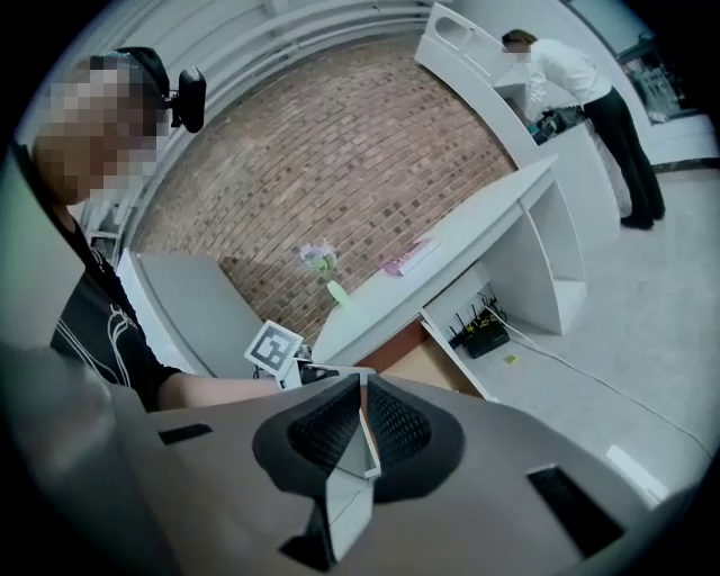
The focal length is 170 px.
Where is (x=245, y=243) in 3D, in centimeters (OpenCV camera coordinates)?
(-75.0, -26.7, 96.1)

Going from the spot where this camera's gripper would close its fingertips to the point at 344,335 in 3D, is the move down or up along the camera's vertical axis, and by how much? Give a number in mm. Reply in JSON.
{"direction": "down", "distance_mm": 93}

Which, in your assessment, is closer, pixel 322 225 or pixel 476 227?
pixel 476 227

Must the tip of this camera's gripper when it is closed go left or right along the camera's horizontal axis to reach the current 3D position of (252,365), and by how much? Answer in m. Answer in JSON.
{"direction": "left", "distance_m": 0.516}

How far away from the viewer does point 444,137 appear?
93.0 centimetres

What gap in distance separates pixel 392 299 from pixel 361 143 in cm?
106.6

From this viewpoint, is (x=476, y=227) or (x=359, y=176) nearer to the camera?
(x=476, y=227)

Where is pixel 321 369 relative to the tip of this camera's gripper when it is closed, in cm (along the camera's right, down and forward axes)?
(-5.4, 7.7, 13.3)

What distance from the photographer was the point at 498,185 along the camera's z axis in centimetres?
67.5

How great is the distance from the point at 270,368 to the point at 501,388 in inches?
37.73

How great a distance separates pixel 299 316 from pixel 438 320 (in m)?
0.870

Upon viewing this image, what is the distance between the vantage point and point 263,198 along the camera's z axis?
3.042 feet

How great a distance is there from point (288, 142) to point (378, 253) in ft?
3.179

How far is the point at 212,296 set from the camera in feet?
2.325

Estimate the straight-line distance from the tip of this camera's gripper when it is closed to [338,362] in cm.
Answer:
36.5

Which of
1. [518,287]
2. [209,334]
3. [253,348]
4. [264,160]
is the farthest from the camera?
[264,160]

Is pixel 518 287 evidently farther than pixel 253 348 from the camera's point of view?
Yes

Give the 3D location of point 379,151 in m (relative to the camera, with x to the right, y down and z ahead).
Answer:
(0.118, -0.862, 0.927)

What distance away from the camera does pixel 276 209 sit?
3.099 ft

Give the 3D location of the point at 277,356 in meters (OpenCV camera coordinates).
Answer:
(-0.124, 0.105, 0.224)

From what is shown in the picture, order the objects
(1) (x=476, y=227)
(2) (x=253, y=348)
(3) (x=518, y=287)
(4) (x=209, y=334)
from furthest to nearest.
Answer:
(3) (x=518, y=287) → (4) (x=209, y=334) → (1) (x=476, y=227) → (2) (x=253, y=348)

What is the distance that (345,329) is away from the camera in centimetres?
51.3

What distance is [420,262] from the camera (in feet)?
1.671

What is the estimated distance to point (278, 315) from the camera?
104.1 cm

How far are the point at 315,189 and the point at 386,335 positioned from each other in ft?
3.091

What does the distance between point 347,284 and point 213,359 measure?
30.90 inches

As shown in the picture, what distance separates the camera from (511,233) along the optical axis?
568mm
